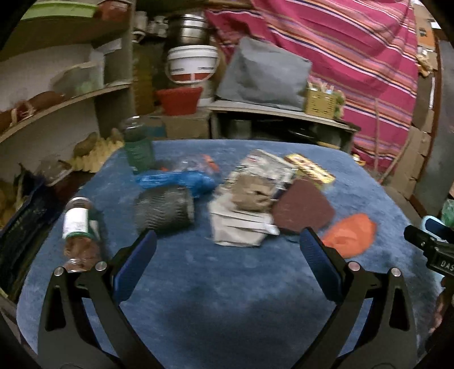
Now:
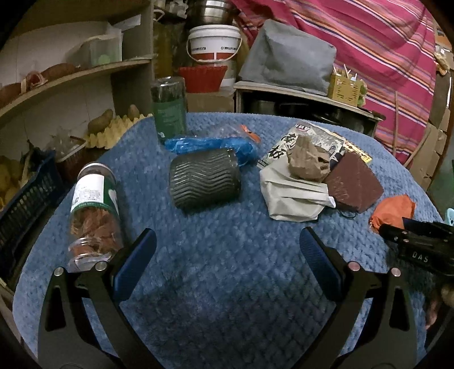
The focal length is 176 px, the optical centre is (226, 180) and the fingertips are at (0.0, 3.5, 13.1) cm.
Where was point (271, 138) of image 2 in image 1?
[233, 165]
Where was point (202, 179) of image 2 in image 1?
[157, 214]
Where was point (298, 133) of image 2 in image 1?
[249, 164]
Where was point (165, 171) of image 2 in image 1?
[136, 202]
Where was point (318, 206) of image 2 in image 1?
[259, 234]
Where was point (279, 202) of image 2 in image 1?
[221, 231]
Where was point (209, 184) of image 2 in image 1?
[163, 217]
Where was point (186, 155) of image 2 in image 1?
[148, 192]
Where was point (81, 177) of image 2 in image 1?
[69, 209]
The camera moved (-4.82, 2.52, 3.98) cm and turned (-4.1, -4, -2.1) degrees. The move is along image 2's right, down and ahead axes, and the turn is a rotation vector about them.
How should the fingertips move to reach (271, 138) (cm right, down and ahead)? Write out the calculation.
Match in image 1: (233, 165)
Lens distortion: too large to triangulate
Depth by eye ≈ 33.7 cm
Right of the camera ≈ 8.9 cm
Down from the camera ≈ -8.4 cm
From the fingertips = (right, down, depth) - fingertips = (8.9, -8.4, 33.7) - (0.0, 3.5, 13.1) = (8.9, -11.9, 20.6) cm
Between the fingers? no
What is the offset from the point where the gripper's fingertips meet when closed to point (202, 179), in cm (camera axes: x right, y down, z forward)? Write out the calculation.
Match in image 1: (157, 214)
Lens distortion: too large to triangulate
Depth by eye ≈ 17.4 cm
Right of the camera = (x - centre x) × depth / focal length = (202 - 226) × 17.4 / 176 = -2.4 cm
Down from the camera = (y - centre y) × depth / focal length = (179 - 180) × 17.4 / 176 = -0.1 cm
From the fingertips = (right, down, depth) - fingertips = (-2.4, -0.1, 17.4) - (0.0, 3.5, 13.1) = (-2.4, -3.6, 4.3) cm
Between the fingers? no
